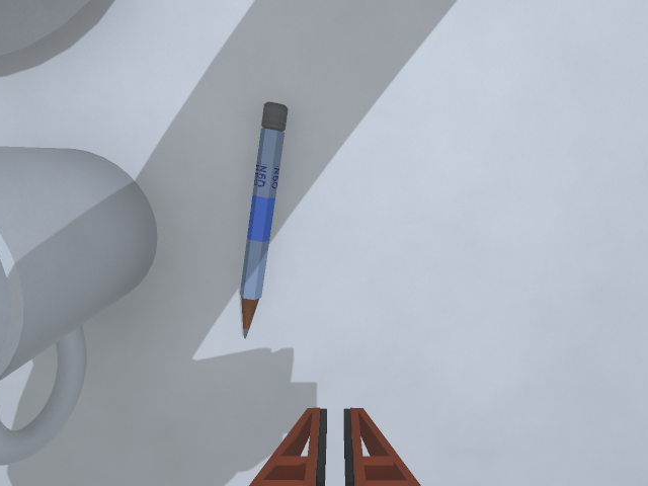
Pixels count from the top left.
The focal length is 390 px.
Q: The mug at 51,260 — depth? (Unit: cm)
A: It's 10.6 cm away.
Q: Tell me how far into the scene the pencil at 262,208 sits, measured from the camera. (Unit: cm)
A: Roughly 15.8 cm.
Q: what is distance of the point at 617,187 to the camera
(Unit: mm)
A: 163 mm from the camera.
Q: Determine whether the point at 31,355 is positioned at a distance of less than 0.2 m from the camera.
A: yes
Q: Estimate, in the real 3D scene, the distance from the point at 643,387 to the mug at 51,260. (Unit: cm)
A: Looks like 24.9 cm.
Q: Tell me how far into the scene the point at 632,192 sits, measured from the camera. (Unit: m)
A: Maybe 0.164 m.
